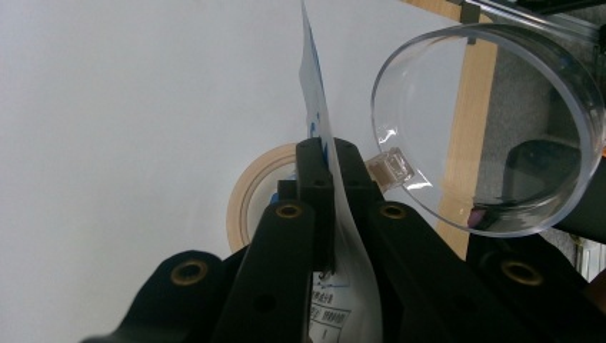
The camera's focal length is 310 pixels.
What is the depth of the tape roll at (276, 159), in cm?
15.4
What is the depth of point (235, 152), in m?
0.248
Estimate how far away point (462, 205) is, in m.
0.134
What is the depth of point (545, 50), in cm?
8.1
